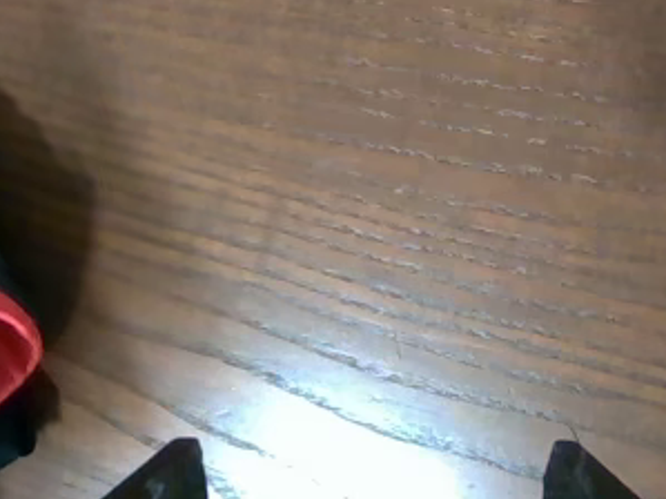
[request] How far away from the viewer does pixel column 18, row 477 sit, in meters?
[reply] roughly 0.271 meters
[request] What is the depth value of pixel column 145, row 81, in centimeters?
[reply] roughly 24.2 centimeters
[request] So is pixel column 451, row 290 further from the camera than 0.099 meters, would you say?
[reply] yes
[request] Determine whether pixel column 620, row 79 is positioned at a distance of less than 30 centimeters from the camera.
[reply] yes
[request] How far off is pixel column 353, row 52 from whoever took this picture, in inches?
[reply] roughly 8.5 inches
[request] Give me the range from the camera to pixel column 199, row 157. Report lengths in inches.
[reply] roughly 9.3 inches
